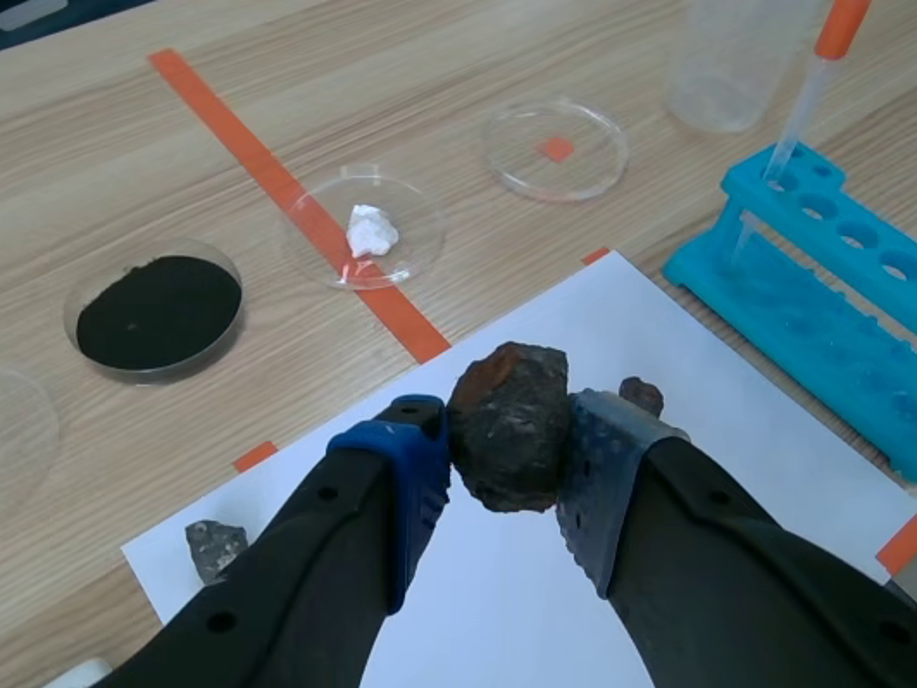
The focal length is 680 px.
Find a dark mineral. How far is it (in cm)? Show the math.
Pixel: (511, 406)
Edge pixels: (509, 344), (509, 511)
Size in pixels = 511 - 344 = 167 px
Actual size ≈ 3.3 cm
Depth = focal length * actual size / size in pixels = 680 * 3.3 / 167 = 13.4 cm
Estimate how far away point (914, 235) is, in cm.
40.0
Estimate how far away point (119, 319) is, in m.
0.344
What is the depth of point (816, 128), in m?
0.448
